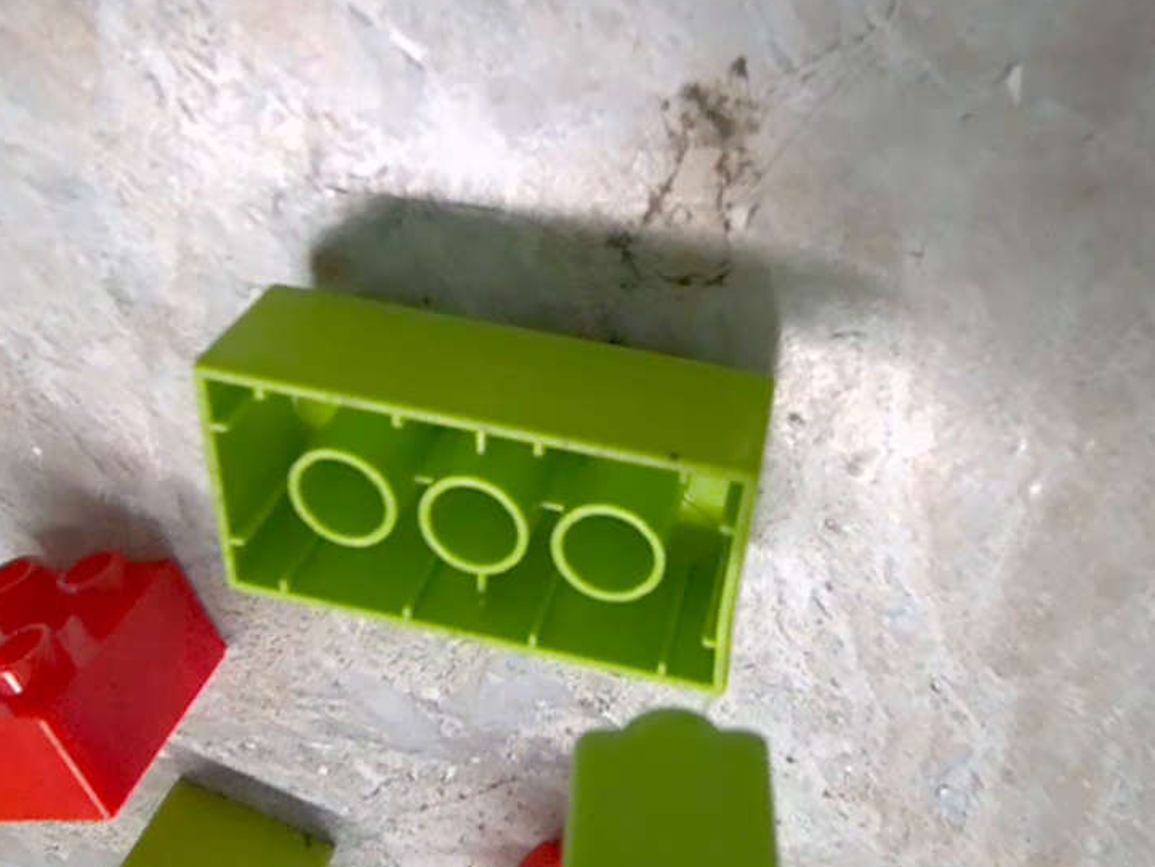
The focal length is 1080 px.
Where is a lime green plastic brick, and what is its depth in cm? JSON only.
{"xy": [486, 481], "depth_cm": 12.0}
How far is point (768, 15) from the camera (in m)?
0.11
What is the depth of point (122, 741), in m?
0.16
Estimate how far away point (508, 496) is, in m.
0.12
